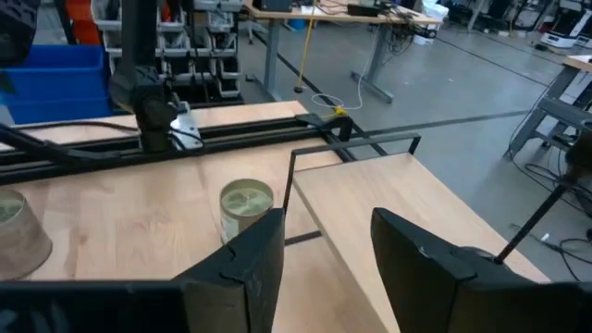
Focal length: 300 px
Does reaching the can at <247, 194> mean moving the hand left or right?
A. left B. right
A.
how far till the fingertips are even with the can at <247, 194>
A. 46cm B. 73cm C. 114cm D. 29cm
D.
